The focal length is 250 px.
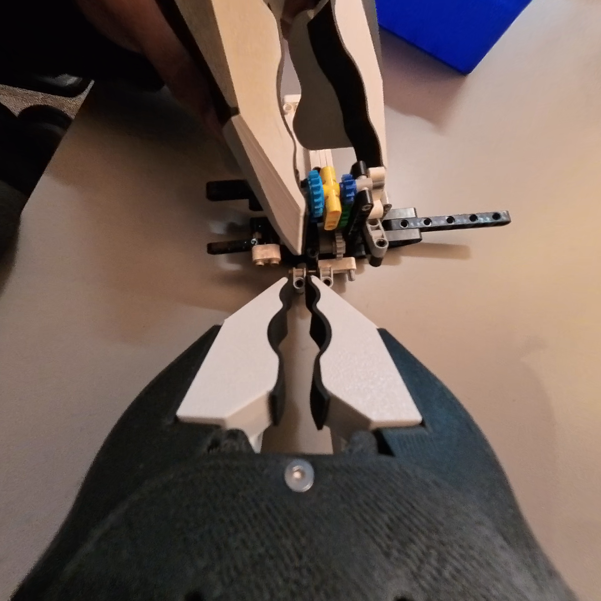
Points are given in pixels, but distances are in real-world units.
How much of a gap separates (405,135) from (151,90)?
0.202 meters

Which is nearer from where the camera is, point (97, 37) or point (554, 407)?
point (97, 37)

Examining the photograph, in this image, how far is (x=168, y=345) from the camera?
15.1cm

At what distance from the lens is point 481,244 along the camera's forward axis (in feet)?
0.661

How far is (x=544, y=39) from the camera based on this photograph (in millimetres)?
277

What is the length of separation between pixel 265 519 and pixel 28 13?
0.865ft

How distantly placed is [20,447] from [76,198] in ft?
0.474

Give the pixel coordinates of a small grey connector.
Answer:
[298,279]

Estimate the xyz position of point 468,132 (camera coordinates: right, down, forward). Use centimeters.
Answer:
(15.2, -15.2, 22.8)

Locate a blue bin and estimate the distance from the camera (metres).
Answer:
(455,29), 0.219 metres

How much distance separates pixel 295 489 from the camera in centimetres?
4.9

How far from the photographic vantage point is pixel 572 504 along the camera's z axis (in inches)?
6.42

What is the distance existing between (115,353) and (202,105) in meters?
0.139

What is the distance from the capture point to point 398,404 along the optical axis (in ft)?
0.221

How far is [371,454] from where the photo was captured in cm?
5.7

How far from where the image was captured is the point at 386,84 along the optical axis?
0.745 ft

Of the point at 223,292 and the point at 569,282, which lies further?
the point at 569,282

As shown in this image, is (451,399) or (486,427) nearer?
(451,399)

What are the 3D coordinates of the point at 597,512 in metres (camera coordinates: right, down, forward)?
(0.193, 0.138, 0.164)
